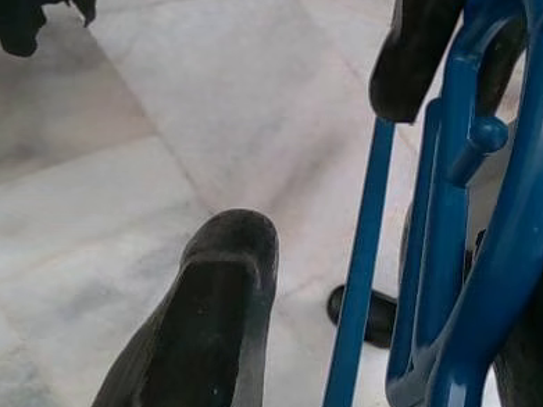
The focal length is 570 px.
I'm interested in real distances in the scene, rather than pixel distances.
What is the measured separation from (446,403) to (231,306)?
32 millimetres

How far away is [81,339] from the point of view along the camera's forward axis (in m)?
0.733

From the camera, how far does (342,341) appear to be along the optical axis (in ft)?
0.468

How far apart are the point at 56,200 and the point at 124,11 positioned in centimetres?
31.9

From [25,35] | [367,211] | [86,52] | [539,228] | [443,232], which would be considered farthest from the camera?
[86,52]

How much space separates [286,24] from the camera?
2.994 ft

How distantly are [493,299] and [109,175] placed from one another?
0.784 m

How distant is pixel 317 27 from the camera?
0.917 meters

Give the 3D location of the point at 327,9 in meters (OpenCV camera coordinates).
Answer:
(0.092, -0.324, 0.929)

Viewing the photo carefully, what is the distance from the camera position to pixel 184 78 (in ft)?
2.850

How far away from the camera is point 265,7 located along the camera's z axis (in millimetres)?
919

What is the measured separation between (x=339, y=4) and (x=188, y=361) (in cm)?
94.5

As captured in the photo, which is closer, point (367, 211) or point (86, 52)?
point (367, 211)

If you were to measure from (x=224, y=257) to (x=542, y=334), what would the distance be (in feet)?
0.139

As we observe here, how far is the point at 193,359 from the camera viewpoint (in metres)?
0.064

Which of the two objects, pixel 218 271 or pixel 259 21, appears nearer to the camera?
pixel 218 271

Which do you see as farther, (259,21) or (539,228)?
(259,21)

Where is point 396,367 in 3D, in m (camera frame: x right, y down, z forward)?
(0.026, 0.034, 0.118)

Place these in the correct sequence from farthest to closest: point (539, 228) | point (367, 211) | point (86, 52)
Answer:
point (86, 52) > point (367, 211) > point (539, 228)

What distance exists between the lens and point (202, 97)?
861mm

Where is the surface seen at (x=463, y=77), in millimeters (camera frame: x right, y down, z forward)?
(44, -29, 127)

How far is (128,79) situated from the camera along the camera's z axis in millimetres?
863

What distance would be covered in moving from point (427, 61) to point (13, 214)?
0.744m
